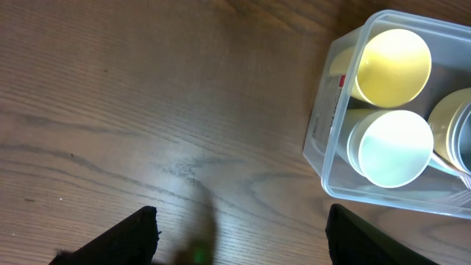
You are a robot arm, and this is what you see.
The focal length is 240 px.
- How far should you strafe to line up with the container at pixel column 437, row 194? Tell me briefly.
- Should be 31.3 cm to the right.
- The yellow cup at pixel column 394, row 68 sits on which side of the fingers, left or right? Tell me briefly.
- Easy: right.
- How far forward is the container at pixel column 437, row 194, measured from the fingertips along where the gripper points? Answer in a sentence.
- It's 22.0 cm.
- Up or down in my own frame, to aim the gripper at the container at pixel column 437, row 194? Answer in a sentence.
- The gripper should go down.
